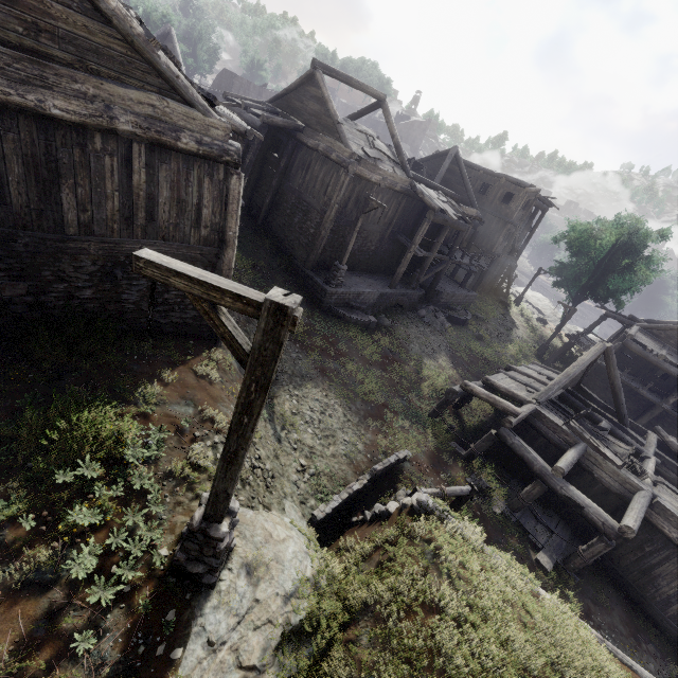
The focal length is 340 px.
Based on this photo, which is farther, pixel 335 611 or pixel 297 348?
pixel 297 348

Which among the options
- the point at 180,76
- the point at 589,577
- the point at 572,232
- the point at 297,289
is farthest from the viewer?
the point at 572,232

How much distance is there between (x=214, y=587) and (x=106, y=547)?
1.71 m

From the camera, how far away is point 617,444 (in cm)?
1441

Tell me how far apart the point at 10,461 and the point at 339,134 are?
56.2 feet

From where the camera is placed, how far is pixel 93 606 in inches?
175

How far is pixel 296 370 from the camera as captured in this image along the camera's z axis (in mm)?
13539

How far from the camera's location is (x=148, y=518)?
18.2 ft

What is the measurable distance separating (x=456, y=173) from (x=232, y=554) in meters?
29.1

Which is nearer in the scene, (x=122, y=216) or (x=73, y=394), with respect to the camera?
(x=73, y=394)

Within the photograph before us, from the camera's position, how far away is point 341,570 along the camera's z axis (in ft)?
21.4

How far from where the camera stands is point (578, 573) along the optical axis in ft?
39.5

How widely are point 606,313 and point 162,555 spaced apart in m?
37.7

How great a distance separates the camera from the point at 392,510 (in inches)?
323

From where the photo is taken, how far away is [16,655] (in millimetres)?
3900

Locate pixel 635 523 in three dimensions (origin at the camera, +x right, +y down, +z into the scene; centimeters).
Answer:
(929, 580, 1064)

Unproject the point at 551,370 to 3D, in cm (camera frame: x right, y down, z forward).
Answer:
(1365, 201, 2178)

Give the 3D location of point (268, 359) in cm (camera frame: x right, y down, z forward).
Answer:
(-69, 20, 331)

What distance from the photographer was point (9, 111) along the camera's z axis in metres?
5.62

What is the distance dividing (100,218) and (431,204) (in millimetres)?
16245

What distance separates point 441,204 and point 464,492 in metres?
15.3

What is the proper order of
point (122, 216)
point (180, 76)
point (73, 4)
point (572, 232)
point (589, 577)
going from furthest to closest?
point (572, 232) > point (589, 577) > point (122, 216) > point (180, 76) > point (73, 4)
